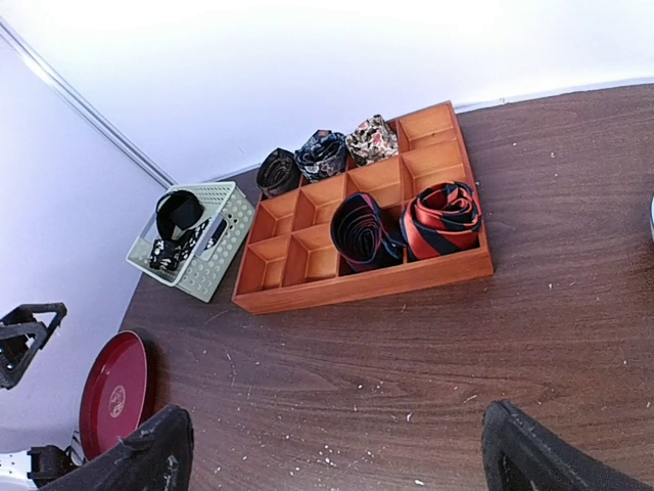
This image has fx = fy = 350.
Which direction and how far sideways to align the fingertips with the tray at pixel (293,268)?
Left: 53 mm

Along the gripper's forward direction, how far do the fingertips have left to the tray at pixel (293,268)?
Roughly 352 mm

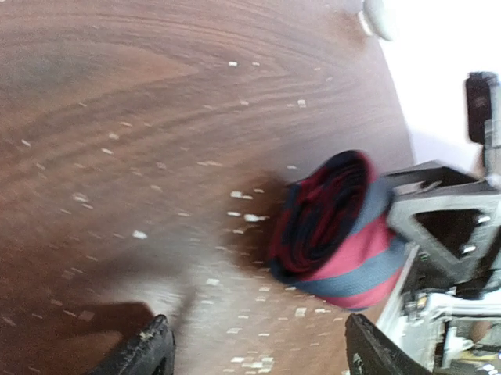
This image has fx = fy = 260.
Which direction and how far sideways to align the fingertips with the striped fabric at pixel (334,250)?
Right: 34 mm

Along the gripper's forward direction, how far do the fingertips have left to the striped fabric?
Roughly 34 mm

